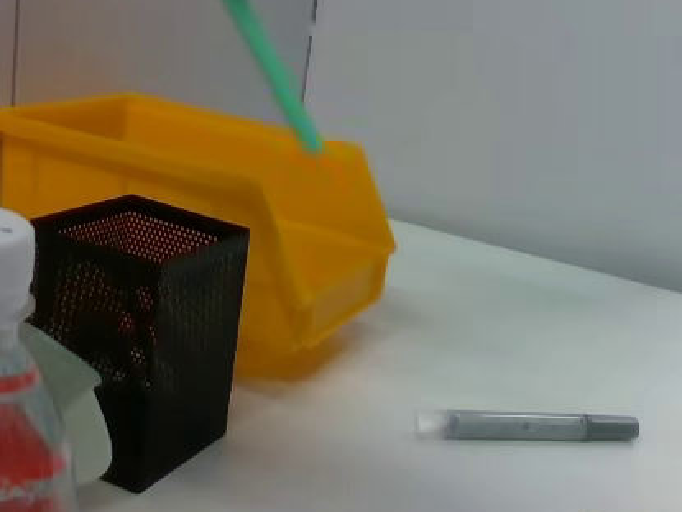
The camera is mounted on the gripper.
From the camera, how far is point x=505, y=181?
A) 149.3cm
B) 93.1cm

B

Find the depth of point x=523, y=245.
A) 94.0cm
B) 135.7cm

A

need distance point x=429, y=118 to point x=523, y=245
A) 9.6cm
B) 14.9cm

B

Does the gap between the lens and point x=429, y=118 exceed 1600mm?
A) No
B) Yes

A

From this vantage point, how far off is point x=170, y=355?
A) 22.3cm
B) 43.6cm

B

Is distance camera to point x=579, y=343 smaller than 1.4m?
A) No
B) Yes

B

